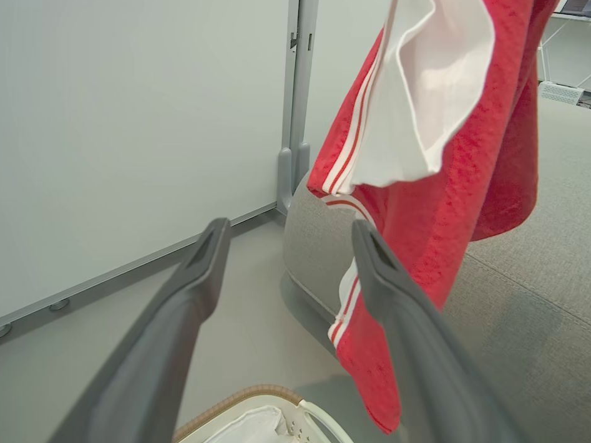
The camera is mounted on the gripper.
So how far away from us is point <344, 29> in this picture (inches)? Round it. approx. 29 inches
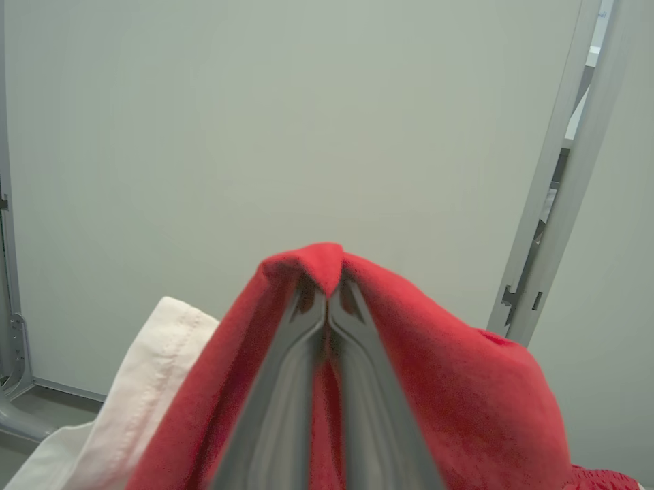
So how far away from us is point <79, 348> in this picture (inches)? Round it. approx. 27 inches
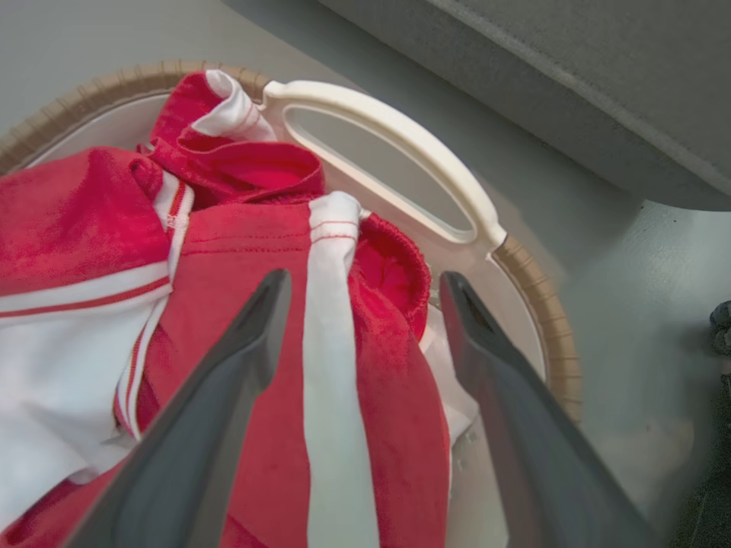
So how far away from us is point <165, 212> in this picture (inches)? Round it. approx. 6 inches
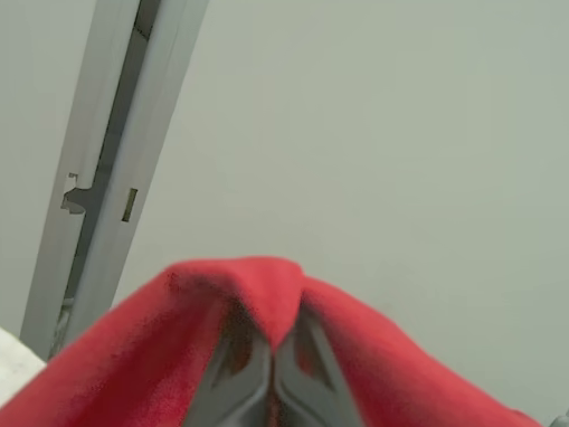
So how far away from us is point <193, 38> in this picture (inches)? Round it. approx. 20 inches
